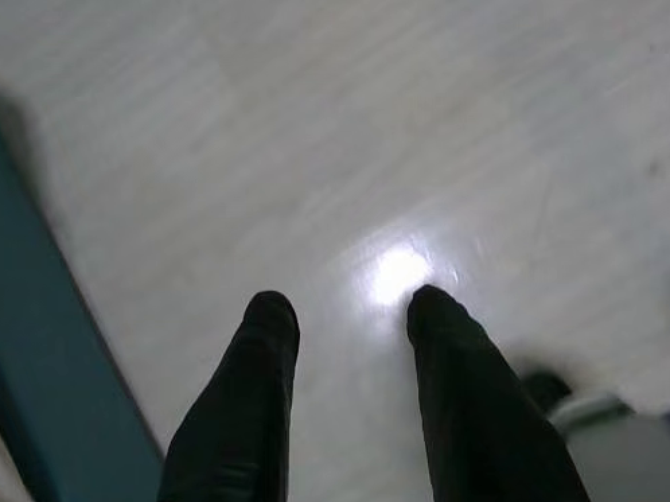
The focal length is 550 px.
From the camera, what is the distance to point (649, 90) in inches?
23.82

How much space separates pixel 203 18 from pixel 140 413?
0.511 metres

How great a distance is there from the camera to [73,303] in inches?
25.37

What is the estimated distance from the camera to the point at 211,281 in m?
0.685

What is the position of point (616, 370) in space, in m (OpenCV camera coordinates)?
(0.293, 0.125, 0.587)

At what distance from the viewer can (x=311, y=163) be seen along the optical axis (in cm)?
66.3

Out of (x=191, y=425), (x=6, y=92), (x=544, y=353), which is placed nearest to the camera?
(x=191, y=425)

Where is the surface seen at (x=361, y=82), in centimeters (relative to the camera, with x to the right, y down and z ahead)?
(3.0, -20.1, 66.0)

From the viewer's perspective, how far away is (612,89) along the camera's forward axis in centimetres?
61.1

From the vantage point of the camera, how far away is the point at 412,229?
0.636 meters

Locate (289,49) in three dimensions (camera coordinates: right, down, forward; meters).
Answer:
(-0.057, -0.250, 0.680)

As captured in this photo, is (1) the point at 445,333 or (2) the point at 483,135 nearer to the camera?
(1) the point at 445,333

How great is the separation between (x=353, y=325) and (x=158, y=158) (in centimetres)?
33.6

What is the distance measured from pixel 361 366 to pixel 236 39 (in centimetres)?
43.6

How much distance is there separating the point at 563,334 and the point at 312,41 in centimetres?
44.7

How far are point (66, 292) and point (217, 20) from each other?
15.44 inches

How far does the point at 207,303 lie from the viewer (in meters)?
0.685

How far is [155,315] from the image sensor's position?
2.296ft

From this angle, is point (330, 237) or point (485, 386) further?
point (330, 237)

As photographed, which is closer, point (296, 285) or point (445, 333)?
point (445, 333)

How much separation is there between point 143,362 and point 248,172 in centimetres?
27.7

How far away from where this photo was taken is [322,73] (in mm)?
671

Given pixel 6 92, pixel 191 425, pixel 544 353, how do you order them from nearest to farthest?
pixel 191 425 < pixel 544 353 < pixel 6 92
